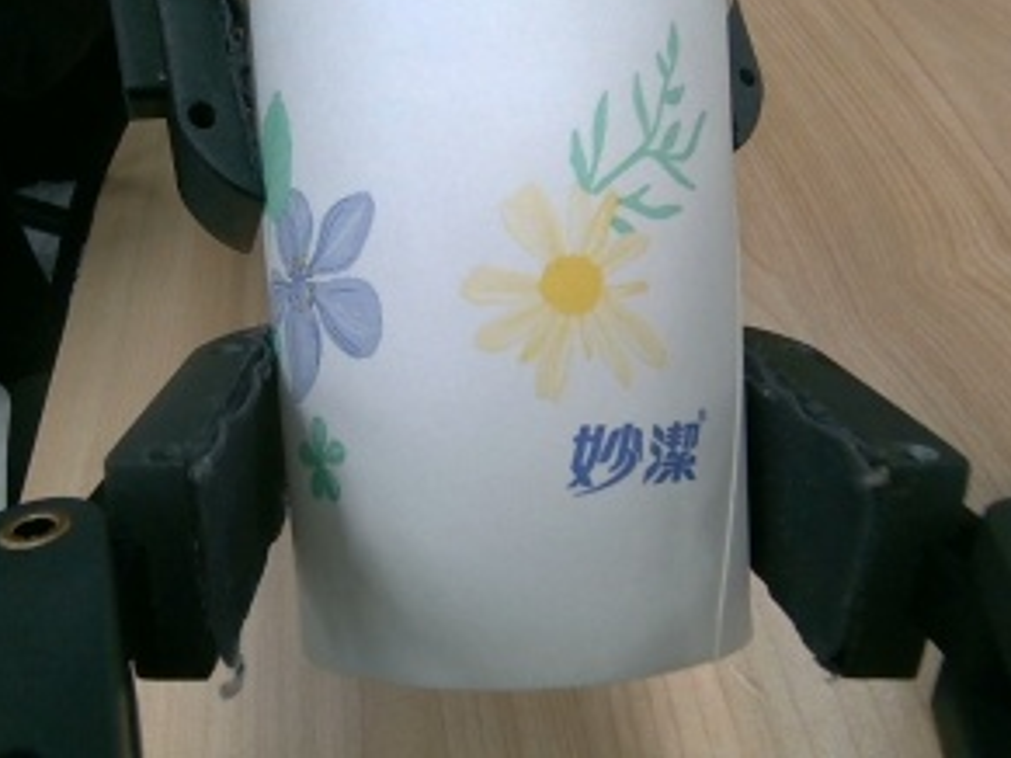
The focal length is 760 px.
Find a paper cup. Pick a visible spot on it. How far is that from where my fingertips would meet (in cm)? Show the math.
Where the fingertips would meet: at (495, 384), depth ≈ 11.2 cm
Paper cup: at (491, 60), depth ≈ 7.6 cm
Ahead = object depth - fingertip depth = 7.6 - 11.2 = -3.6 cm
Right of the fingertips ≈ -0.3 cm
Down from the fingertips ≈ -3.5 cm
Straight-line distance = √(ahead² + right² + down²) = √((-3.6)² + (-0.3)² + (-3.5)²) = 5.0 cm
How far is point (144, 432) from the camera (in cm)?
7.2
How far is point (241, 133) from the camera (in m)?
0.14
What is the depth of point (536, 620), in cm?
7.6
